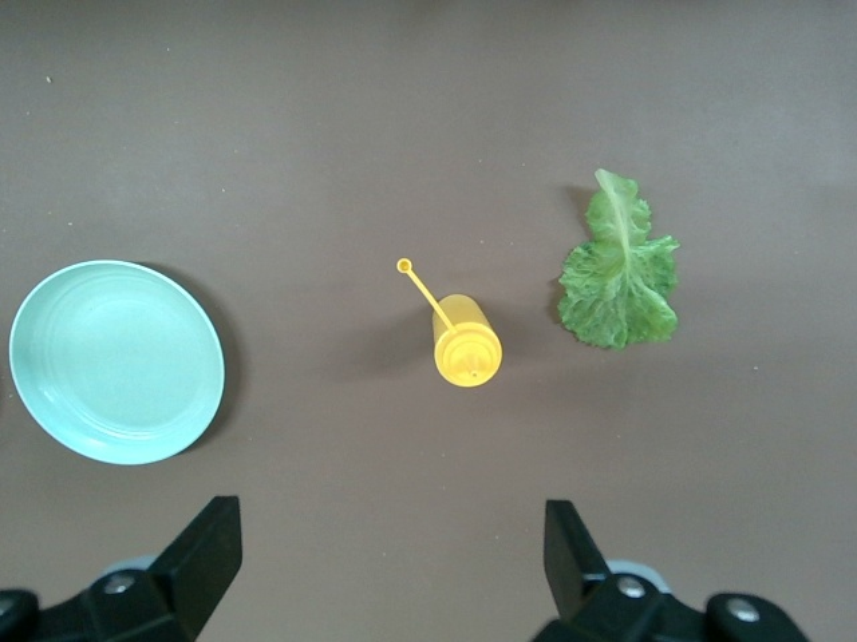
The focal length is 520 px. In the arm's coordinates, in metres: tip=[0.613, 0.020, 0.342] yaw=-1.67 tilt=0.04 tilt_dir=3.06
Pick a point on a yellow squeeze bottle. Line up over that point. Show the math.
Yellow squeeze bottle: at (469, 351)
Where the gripper would land: (416, 328)
Offset right in the picture ≈ 0.038 m
Offset up in the picture ≈ 0.009 m (measured parallel to the ground, though from here the point appears below the landing spot)
Picture right, in the arm's axes = (cos(yaw), sin(yaw)) = (cos(-1.67), sin(-1.67)) = (-0.099, -0.995)
Picture up, in the arm's axes = (-sin(yaw), cos(yaw)) = (0.995, -0.099)
Move = offset right × picture right + offset up × picture up = 0.038 × (-0.099, -0.995) + 0.009 × (0.995, -0.099) = (0.005, -0.039) m
Goal = tip + move = (0.613, 0.020) + (0.005, -0.039) = (0.618, -0.019) m
Distance to move = √(0.005² + (-0.039)²) = 0.039 m
Lined up to begin with (within 0.02 m)? 0.039 ≥ 0.02, so no
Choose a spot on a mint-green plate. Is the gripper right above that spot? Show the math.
Mint-green plate: at (117, 355)
Where the gripper would land: (416, 328)
Offset right in the picture ≈ -0.292 m
Offset up in the picture ≈ -0.023 m
Picture right, in the arm's axes = (cos(yaw), sin(yaw)) = (cos(-1.67), sin(-1.67)) = (-0.099, -0.995)
Picture up, in the arm's axes = (-sin(yaw), cos(yaw)) = (0.995, -0.099)
Move = offset right × picture right + offset up × picture up = -0.292 × (-0.099, -0.995) + (-0.023) × (0.995, -0.099) = (0.006, 0.293) m
Goal = tip + move = (0.613, 0.020) + (0.006, 0.293) = (0.619, 0.313) m
Distance to move = √(0.006² + 0.293²) = 0.293 m
Lined up (within 0.02 m)? 0.293 ≥ 0.02, so no
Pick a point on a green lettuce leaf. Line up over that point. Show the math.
Green lettuce leaf: at (617, 280)
Where the gripper would land: (416, 328)
Offset right in the picture ≈ 0.185 m
Offset up in the picture ≈ 0.047 m
Picture right, in the arm's axes = (cos(yaw), sin(yaw)) = (cos(-1.67), sin(-1.67)) = (-0.099, -0.995)
Picture up, in the arm's axes = (-sin(yaw), cos(yaw)) = (0.995, -0.099)
Move = offset right × picture right + offset up × picture up = 0.185 × (-0.099, -0.995) + 0.047 × (0.995, -0.099) = (0.028, -0.189) m
Goal = tip + move = (0.613, 0.020) + (0.028, -0.189) = (0.641, -0.169) m
Distance to move = √(0.028² + (-0.189)²) = 0.191 m
Lined up to begin with (within 0.02 m)? 0.191 ≥ 0.02, so no
